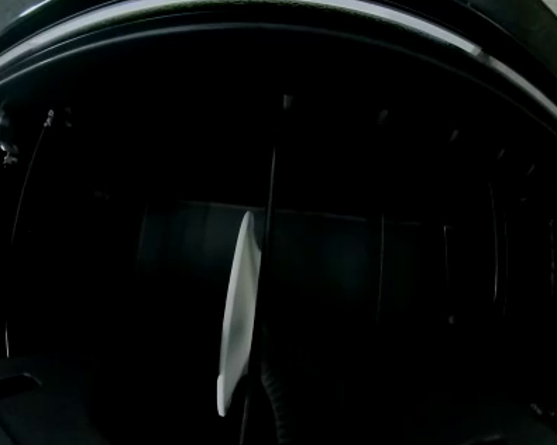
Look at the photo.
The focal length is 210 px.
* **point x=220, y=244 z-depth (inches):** 14.9
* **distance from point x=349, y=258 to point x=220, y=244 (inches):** 9.3
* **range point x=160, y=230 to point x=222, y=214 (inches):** 5.1
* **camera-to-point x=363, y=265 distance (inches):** 15.5
